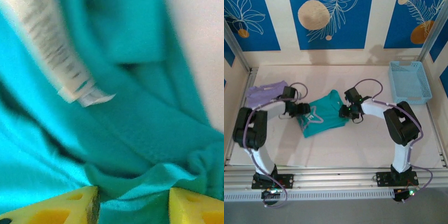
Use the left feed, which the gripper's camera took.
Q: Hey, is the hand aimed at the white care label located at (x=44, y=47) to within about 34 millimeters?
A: nope
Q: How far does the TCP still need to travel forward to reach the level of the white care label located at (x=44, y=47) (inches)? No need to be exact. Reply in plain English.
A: Moving straight along its axis, the tool tip reaches the level of the white care label located at (x=44, y=47) after 1 inch.
